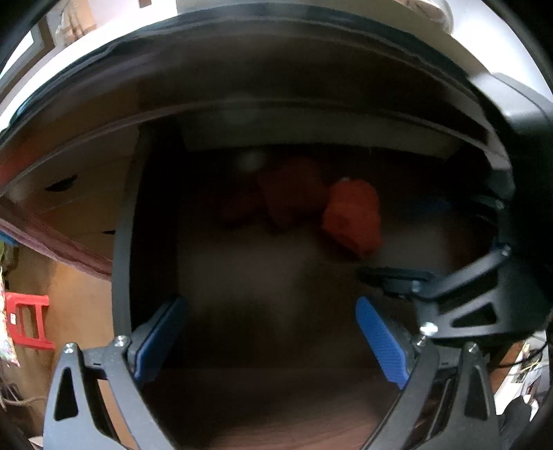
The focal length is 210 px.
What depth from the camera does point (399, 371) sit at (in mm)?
59

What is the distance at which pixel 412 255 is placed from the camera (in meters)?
0.20

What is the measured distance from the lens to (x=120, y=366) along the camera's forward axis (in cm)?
4.8

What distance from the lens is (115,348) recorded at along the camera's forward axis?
0.06 meters

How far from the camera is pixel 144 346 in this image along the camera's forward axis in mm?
67

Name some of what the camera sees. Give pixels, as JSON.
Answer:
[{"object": "underwear", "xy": [353, 216]}, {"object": "red plastic stool", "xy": [29, 318]}, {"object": "darker red garment", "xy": [290, 190]}, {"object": "open drawer", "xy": [123, 242]}]

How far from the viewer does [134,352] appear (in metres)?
0.06

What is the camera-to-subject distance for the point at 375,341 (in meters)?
0.09

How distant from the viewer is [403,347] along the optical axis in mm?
63
